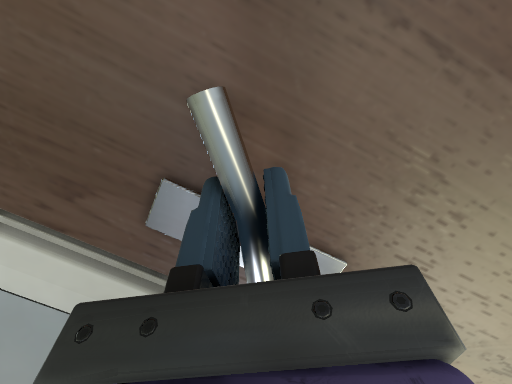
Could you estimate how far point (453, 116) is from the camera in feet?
0.487

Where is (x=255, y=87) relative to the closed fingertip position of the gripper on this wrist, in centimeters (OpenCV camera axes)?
(0.2, -6.6, 1.5)

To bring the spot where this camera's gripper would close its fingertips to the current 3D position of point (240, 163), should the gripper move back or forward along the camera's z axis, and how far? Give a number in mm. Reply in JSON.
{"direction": "back", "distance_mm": 31}

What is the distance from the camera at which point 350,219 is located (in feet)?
0.582

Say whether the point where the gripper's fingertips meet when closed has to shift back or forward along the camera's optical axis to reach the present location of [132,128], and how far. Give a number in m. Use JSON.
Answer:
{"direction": "forward", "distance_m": 0.026}

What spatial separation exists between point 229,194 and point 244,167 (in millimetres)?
13

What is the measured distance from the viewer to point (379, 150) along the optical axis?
0.158 m

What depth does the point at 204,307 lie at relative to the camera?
0.063m

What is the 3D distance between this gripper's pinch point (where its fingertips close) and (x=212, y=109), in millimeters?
54

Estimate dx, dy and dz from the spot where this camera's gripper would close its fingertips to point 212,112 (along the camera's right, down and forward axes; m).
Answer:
(-0.014, -0.034, -0.037)

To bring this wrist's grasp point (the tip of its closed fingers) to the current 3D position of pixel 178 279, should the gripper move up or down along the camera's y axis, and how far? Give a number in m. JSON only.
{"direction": "down", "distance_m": 0.023}

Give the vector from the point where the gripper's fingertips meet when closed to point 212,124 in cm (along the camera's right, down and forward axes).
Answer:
(-1.4, -3.0, -3.6)

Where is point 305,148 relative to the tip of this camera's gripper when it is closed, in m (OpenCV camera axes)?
(0.035, -0.032, 0.028)

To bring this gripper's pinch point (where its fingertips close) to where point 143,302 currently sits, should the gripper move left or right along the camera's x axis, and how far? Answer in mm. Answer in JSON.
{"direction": "left", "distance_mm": 28}

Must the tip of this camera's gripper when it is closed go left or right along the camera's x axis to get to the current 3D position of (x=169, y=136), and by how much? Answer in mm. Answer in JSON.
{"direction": "left", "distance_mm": 53}

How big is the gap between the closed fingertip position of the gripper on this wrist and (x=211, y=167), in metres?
0.049

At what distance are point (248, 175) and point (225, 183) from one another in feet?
0.033

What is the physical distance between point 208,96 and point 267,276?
0.084 meters

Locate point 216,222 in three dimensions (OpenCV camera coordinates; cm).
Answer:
(-1.5, 1.2, 9.6)

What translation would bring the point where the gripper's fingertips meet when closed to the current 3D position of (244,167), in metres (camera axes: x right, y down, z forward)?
(-0.002, -0.014, -0.029)
